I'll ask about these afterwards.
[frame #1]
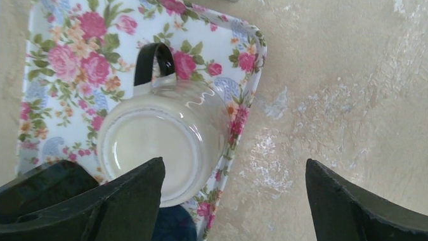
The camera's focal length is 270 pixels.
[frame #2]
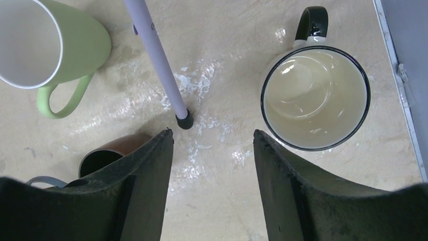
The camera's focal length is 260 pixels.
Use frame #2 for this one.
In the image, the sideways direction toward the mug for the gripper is left.
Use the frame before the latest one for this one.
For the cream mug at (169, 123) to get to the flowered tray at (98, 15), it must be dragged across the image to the left.
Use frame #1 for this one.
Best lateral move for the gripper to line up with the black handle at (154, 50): left.
